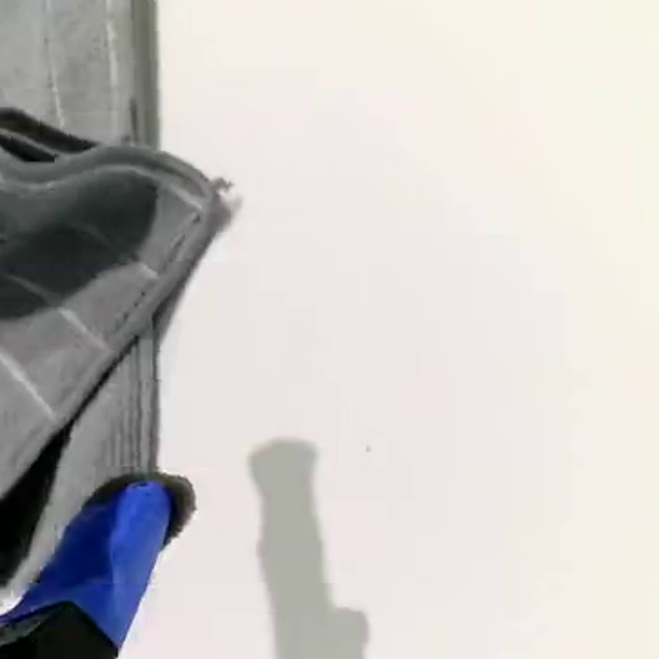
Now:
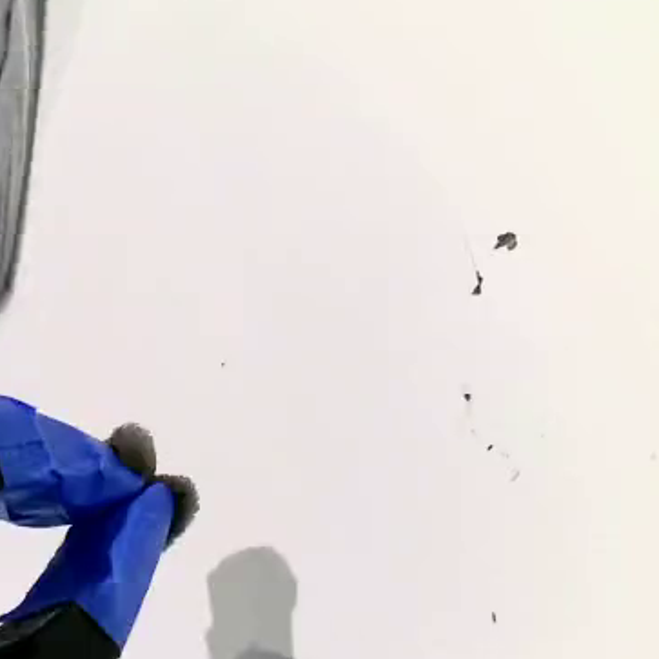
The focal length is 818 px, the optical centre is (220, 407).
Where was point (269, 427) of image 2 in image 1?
[412, 521]
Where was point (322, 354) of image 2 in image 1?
[466, 452]
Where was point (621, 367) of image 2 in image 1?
out of view
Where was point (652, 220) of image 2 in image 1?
out of view
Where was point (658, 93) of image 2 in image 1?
out of view
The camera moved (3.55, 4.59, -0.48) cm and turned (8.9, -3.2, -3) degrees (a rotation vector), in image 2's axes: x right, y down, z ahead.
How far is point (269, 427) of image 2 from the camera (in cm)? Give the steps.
Match in image 1: (412, 521)
Lens distortion: small
Corrected for the turn = (412, 521) rotated by (-8.9, 3.2, 3) degrees = (459, 669)
Parallax in y = 669 - 427 = 242 px
Pixels from centre = 669 - 407 = 262 px
Depth = (focal length * move down - pixels from centre * move ahead) / parallax = (818 * 4.59 - 262 * (-0.48)) / 242 = (3754.62 - (-125.76)) / 242 = 3880.38 / 242 = 16.0 cm
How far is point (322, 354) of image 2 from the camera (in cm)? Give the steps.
Match in image 1: (466, 452)
Lens distortion: small
Corrected for the turn = (466, 452) rotated by (-8.9, 3.2, 3) degrees = (517, 598)
Parallax in y = 598 - 354 = 244 px
Pixels from centre = 598 - 407 = 191 px
Depth = (focal length * move down - pixels from centre * move ahead) / parallax = (818 * 4.59 - 191 * (-0.48)) / 244 = (3754.62 - (-91.68)) / 244 = 3846.3 / 244 = 15.8 cm
